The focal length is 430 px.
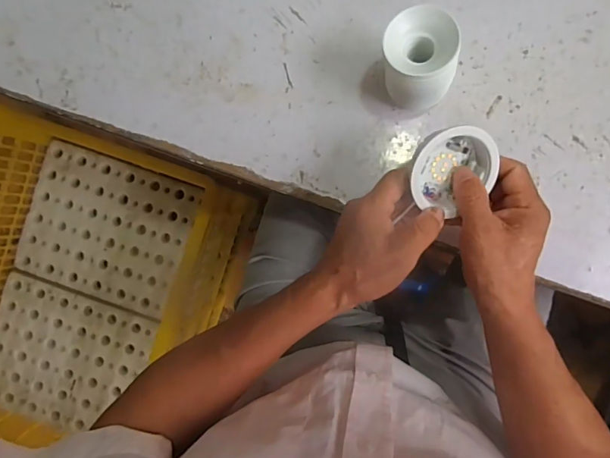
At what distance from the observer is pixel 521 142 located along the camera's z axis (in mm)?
403

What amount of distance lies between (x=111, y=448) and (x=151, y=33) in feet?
1.218

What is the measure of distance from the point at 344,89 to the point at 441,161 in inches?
5.16

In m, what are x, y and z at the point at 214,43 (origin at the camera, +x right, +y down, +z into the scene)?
(-0.088, -0.182, 0.428)

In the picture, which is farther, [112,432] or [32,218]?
[32,218]

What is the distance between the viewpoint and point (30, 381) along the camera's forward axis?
1175mm

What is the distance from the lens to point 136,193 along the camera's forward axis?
115.6cm

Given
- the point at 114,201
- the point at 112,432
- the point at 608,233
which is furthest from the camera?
the point at 114,201

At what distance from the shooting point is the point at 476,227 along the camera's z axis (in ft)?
1.065

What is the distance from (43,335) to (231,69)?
3.508 feet

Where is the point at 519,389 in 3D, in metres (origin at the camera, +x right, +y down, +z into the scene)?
(0.172, 0.129, 0.345)

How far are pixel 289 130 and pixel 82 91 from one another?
0.213 m

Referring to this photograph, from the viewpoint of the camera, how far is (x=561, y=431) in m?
0.332

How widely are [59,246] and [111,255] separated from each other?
0.137 m

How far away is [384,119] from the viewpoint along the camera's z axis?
41.5cm

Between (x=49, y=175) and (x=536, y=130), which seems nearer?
(x=536, y=130)

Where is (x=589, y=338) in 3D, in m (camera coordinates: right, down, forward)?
(0.713, 0.274, 1.075)

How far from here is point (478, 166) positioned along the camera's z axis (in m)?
0.341

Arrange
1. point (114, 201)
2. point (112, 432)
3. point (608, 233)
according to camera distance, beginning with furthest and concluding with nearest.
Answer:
point (114, 201) > point (608, 233) > point (112, 432)

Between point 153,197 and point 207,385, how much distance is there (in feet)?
2.936

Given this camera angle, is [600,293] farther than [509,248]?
Yes

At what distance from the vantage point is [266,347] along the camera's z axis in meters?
0.343

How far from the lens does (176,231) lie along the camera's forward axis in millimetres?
1158
